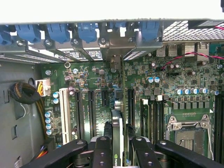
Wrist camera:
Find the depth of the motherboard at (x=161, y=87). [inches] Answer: about 8.6 in
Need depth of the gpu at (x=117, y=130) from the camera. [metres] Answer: about 0.145 m
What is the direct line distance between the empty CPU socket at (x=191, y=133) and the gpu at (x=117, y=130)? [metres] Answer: about 0.152 m
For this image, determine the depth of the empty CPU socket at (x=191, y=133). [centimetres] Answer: about 22.5 cm
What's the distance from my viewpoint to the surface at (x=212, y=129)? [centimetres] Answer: about 22.8 cm
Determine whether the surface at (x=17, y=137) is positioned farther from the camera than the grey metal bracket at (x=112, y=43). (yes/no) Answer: yes
